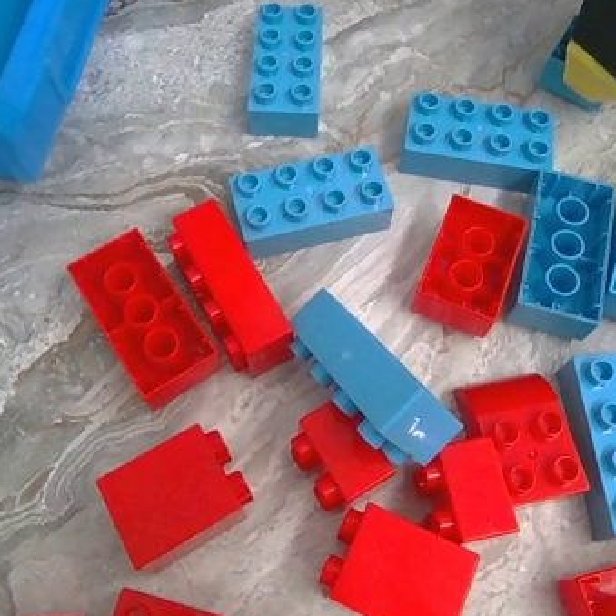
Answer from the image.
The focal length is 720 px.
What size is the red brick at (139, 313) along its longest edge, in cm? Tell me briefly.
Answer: Roughly 6.6 cm at its longest.
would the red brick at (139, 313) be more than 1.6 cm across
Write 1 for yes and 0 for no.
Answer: 1
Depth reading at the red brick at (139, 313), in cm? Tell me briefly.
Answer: 27.4 cm from the camera.
